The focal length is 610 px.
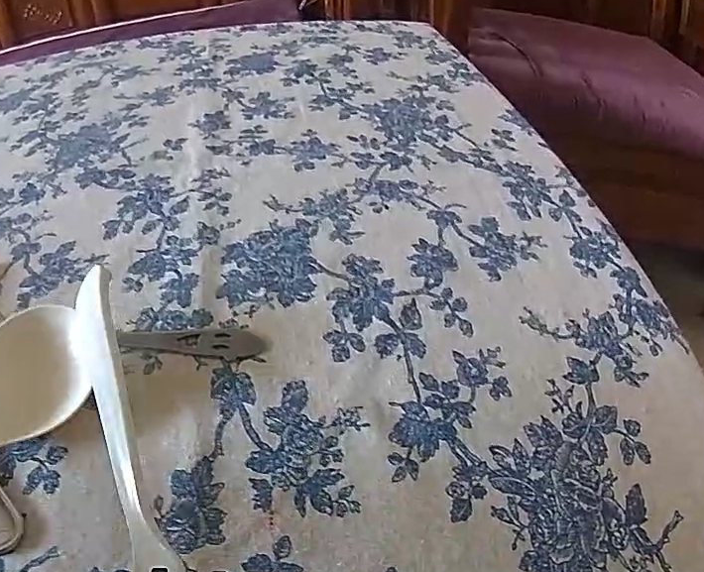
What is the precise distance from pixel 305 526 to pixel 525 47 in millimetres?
895

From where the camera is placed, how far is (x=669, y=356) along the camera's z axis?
26.6cm

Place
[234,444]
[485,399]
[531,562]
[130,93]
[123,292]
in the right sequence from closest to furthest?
[531,562] → [234,444] → [485,399] → [123,292] → [130,93]

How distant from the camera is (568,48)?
950mm

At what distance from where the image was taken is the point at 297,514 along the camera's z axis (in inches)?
7.53

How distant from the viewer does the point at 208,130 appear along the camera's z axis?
0.416 m

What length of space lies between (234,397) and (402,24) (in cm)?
55.9

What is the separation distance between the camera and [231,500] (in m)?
0.194

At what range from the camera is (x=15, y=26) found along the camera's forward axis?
1118mm

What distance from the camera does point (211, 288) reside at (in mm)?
280

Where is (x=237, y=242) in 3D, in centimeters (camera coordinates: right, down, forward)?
(-5.7, -2.3, 31.0)

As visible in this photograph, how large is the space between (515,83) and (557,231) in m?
0.532

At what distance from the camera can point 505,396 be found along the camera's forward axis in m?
0.238

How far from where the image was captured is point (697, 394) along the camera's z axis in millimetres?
249

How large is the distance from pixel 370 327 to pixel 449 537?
101 mm

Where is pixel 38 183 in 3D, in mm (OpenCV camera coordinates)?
(-197, -75, 359)

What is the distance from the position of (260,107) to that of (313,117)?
45 millimetres

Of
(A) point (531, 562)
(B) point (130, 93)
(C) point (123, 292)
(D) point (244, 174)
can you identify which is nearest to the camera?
(A) point (531, 562)

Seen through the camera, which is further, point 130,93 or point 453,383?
point 130,93

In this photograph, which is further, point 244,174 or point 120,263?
point 244,174

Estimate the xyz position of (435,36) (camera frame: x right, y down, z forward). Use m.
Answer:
(0.104, -0.274, 0.627)

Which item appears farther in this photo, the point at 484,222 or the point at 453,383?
the point at 484,222

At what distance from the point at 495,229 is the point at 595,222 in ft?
0.235
